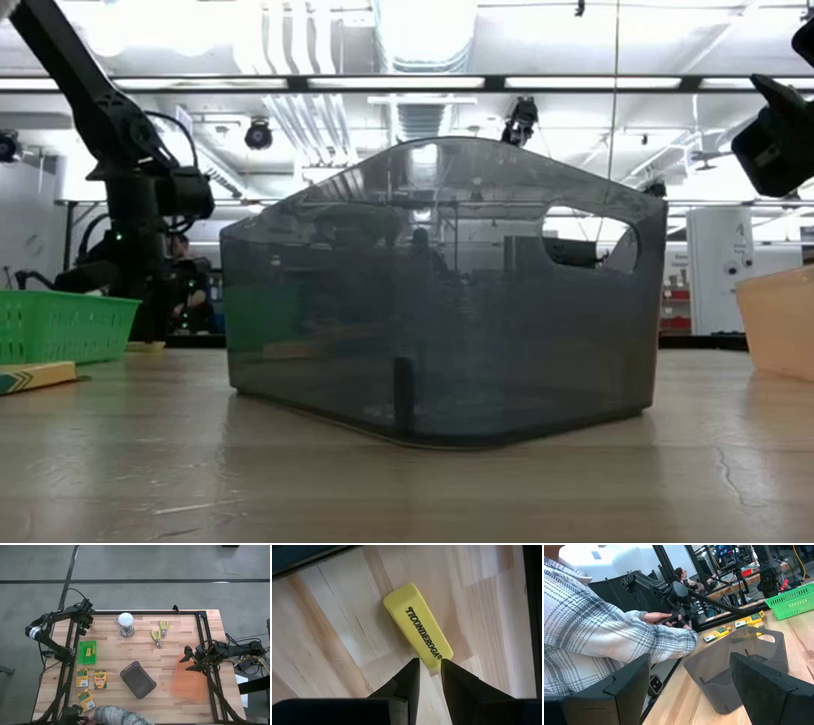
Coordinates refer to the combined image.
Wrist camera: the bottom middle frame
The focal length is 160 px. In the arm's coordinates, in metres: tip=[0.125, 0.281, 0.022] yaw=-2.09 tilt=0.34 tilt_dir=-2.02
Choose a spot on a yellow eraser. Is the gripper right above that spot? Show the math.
Yellow eraser: at (418, 626)
Going straight down, the gripper lands at: (430, 664)
Gap right in the picture ≈ -0.010 m
Gap up in the picture ≈ 0.027 m
Picture right, in the arm's axes = (cos(yaw), sin(yaw)) = (cos(-2.09), sin(-2.09)) = (-0.496, -0.868)
Picture up, in the arm's axes = (-sin(yaw), cos(yaw)) = (0.868, -0.496)
Move = gap right × picture right + gap up × picture up = -0.010 × (-0.496, -0.868) + 0.027 × (0.868, -0.496) = (0.028, -0.005) m
Target = tip + move = (0.125, 0.281) + (0.028, -0.005) = (0.153, 0.276) m
Length of the move = √(0.028² + (-0.005)²) = 0.028 m
Lined up (within 0.02 m)? 0.028 ≥ 0.02, so no
